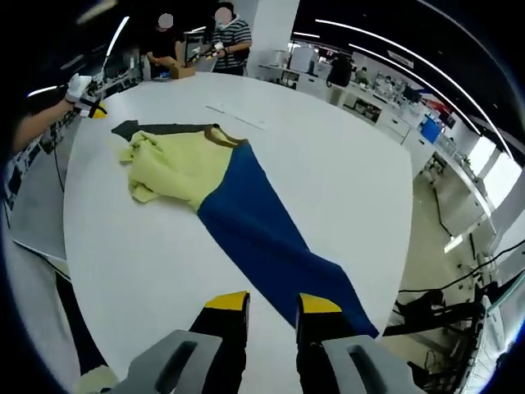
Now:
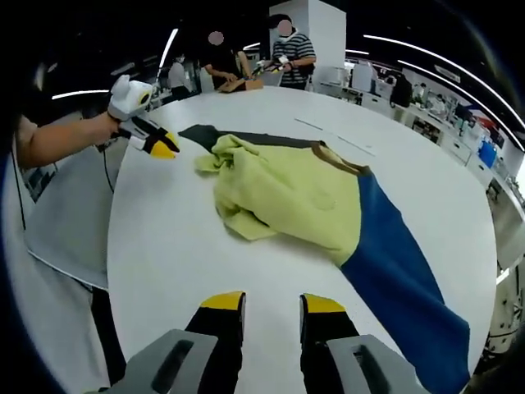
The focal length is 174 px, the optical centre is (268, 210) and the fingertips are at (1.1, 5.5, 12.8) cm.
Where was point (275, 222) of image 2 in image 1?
[156, 188]
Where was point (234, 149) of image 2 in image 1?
[142, 142]
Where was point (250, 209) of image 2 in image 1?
[143, 182]
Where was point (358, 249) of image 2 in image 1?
[209, 200]
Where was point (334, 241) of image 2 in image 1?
[190, 195]
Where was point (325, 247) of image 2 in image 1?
[184, 200]
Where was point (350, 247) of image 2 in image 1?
[201, 197]
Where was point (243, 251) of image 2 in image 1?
[139, 212]
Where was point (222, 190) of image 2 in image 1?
[131, 173]
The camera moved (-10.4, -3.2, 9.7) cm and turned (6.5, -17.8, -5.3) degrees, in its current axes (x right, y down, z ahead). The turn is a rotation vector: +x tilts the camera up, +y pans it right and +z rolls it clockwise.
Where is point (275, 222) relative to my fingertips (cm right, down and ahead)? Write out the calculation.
Match in image 1: (156, 188)
Lens distortion: too large to triangulate
Estimated depth ≈ 18.5 cm
Right of the camera = (x − centre x) × depth ÷ focal length = (275 − 268) × 18.5 ÷ 174 = 0.7 cm
Down from the camera = (y − centre y) × depth ÷ focal length = (222 − 210) × 18.5 ÷ 174 = 1.3 cm
Offset = (right, down, depth) − fingertips = (0.7, 1.3, 18.5) − (1.1, 5.5, 12.8) = (-0.4, -4.2, 5.7) cm
If I closed now, would that point be between the fingertips? no
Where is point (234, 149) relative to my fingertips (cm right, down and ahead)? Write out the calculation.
Match in image 1: (142, 142)
Lens distortion: too large to triangulate
Estimated depth ≈ 26.5 cm
Right of the camera ≈ -5.5 cm
Down from the camera ≈ -9.9 cm
Offset = (right, down, depth) − fingertips = (-5.5, -9.9, 26.5) − (1.1, 5.5, 12.8) = (-6.6, -15.4, 13.7) cm
If I closed now, would that point be between the fingertips? no
